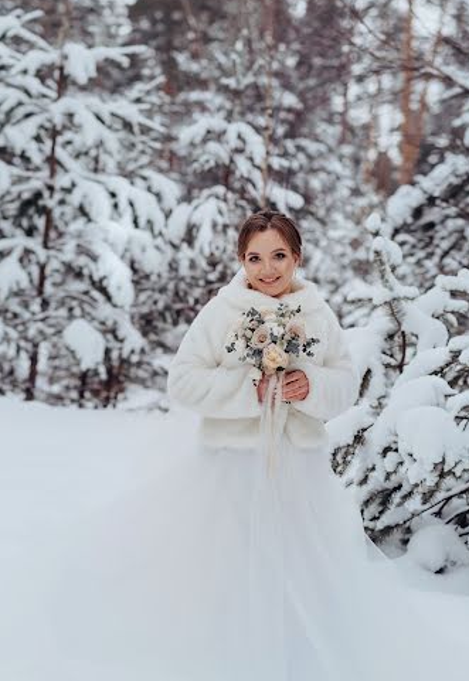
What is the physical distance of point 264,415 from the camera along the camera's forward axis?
2679mm

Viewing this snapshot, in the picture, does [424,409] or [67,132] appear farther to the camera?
[67,132]

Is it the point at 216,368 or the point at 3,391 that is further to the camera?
the point at 3,391

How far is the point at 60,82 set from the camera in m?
8.91

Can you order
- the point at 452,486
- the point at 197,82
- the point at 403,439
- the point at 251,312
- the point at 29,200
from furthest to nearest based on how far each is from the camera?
the point at 197,82
the point at 29,200
the point at 452,486
the point at 403,439
the point at 251,312

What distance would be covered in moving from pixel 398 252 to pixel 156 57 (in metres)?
18.2

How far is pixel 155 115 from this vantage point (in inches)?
596

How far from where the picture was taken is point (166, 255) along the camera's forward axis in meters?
10.1

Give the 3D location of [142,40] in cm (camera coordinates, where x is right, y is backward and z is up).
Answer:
(-255, -2064, 833)

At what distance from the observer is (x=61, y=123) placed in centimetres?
869

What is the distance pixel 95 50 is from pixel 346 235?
24.0ft

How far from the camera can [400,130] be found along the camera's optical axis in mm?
14103

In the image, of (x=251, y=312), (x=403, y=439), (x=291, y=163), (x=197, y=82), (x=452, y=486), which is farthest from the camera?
(x=197, y=82)

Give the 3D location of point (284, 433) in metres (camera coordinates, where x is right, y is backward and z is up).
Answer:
(0.19, -2.77, -0.35)

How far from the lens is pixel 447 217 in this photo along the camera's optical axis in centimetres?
884

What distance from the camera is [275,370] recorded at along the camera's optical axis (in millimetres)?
2599

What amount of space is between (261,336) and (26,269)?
732cm

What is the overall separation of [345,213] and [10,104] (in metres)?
11.0

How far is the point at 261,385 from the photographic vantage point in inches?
104

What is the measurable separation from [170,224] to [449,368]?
6738 millimetres

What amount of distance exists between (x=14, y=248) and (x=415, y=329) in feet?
19.1

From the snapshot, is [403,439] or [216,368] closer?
[216,368]

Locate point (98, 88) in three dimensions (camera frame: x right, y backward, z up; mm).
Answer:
(-3277, -17890, 6074)
